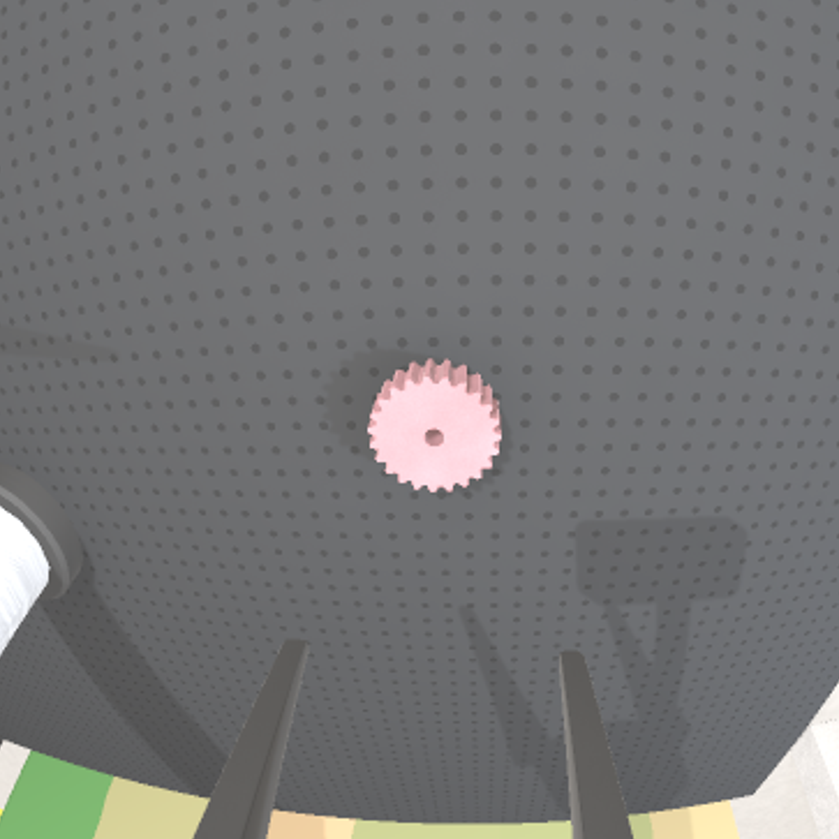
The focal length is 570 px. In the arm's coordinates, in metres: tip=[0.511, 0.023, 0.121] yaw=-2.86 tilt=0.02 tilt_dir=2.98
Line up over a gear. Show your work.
Gear: pixel (435, 410)
Where the gripper would land: (448, 441)
Offset right in the picture ≈ -0.005 m
Offset up in the picture ≈ 0.013 m
Picture right, in the arm's axes = (cos(yaw), sin(yaw)) = (cos(-2.86), sin(-2.86)) = (-0.961, -0.278)
Picture up, in the arm's axes = (-sin(yaw), cos(yaw)) = (0.278, -0.961)
Move = offset right × picture right + offset up × picture up = -0.005 × (-0.961, -0.278) + 0.013 × (0.278, -0.961) = (0.008, -0.011) m
Goal = tip + move = (0.511, 0.023) + (0.008, -0.011) = (0.519, 0.012) m
Length of the move = √(0.008² + (-0.011)²) = 0.014 m
Lined up to begin with (within 0.02 m)? 0.014 < 0.02, so yes
